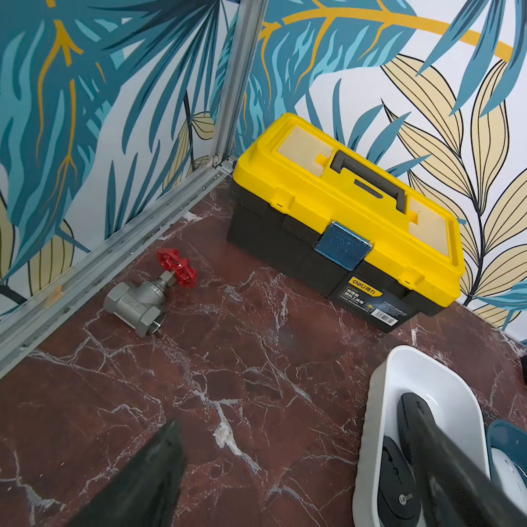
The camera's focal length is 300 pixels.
Where, left or right, would the black mouse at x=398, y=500 be in a top-bottom flipped copy of the picture?

right

Does moving the black mouse rightward, as the camera sees it, eat into the gap between it and the red handwheel?

no

Would nudging the camera rightward bring the red handwheel closer to the middle of the view?

no

